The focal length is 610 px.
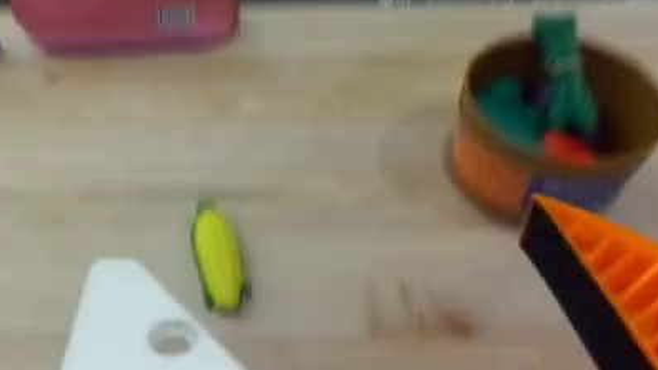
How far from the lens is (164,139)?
1.800 feet

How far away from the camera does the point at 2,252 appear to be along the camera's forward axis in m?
0.46

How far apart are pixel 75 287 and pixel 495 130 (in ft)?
1.08

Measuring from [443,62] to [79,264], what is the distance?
401mm

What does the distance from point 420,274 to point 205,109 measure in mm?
256

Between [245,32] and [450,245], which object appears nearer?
[450,245]

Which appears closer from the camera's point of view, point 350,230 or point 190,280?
point 190,280

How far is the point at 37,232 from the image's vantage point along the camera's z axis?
0.48 metres

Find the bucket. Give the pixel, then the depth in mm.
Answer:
(555, 127), 482 mm

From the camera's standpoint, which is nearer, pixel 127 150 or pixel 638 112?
pixel 638 112

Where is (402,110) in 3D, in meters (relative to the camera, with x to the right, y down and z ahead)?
(0.067, -0.070, 0.585)

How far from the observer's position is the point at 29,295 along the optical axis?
43.9cm

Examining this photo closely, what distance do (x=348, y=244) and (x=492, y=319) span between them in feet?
0.38

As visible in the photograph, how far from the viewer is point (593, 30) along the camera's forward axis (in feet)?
2.21

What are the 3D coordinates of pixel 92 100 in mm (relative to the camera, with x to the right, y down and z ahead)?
(-235, -84, 578)

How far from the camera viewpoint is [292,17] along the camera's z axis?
67.5 centimetres

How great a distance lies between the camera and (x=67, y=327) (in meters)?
0.42

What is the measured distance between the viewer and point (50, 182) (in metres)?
0.51
